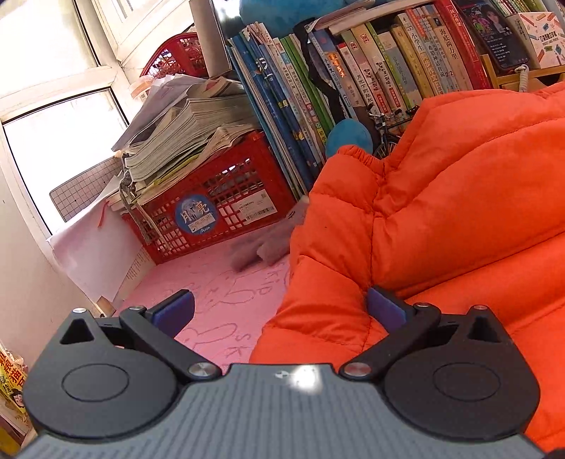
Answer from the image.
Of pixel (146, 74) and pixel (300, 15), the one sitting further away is pixel (146, 74).
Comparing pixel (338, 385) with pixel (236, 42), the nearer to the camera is pixel (338, 385).
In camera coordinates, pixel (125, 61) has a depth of 56 centimeters.
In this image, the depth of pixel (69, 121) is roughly 45 centimeters.
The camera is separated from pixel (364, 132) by 32 centimeters.
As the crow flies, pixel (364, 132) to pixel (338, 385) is 33 centimeters.
